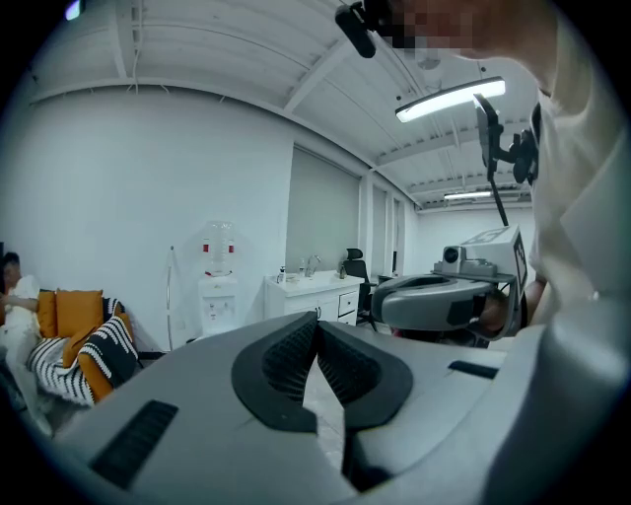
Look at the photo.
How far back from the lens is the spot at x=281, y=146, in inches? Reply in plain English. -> In this image, the depth of the spot at x=281, y=146 is roughly 62.1 in.
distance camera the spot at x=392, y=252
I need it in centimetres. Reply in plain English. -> The spot at x=392, y=252 appears at a camera distance of 327.5 cm.
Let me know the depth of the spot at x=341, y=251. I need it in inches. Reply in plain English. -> The spot at x=341, y=251 lies at roughly 96.6 in from the camera.
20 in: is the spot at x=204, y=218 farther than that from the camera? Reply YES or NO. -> YES.
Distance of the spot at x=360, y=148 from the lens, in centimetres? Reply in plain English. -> The spot at x=360, y=148 lies at roughly 220.4 cm from the camera.
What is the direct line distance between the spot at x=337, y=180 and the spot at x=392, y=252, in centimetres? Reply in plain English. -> Measured in 3D, the distance from the spot at x=337, y=180 to the spot at x=392, y=252 is 210.3 cm.
